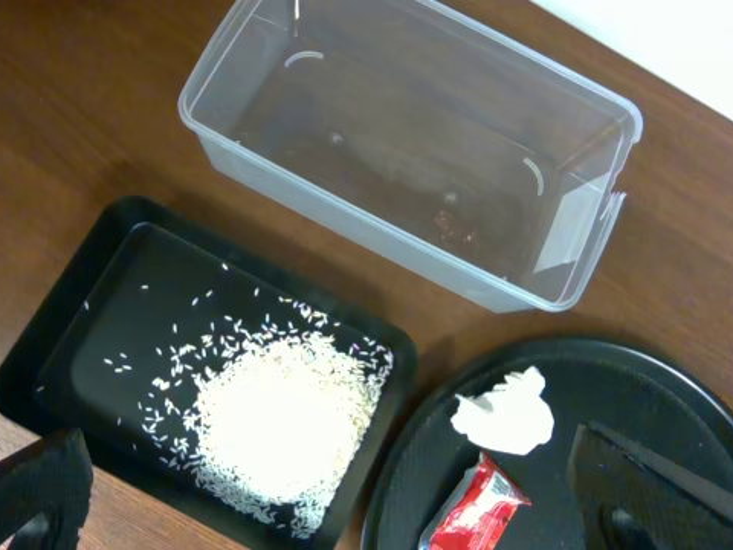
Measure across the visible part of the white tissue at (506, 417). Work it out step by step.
Real span ≈ 6.4 cm
Opposite edges: (466, 434), (544, 403)
Apparent span = √((544 − 466)² + (434 − 403)²) = 84 px
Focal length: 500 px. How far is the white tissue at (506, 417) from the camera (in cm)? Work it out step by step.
Depth = focal length × real span / apparent span = 500 × 6.4 / 84 = 38.1 cm
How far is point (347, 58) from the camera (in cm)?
47.4
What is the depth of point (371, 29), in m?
0.428
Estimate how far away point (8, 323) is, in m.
0.394
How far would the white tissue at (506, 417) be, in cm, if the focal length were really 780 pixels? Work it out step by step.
Depth = focal length × real span / apparent span = 780 × 6.4 / 84 = 59.4 cm
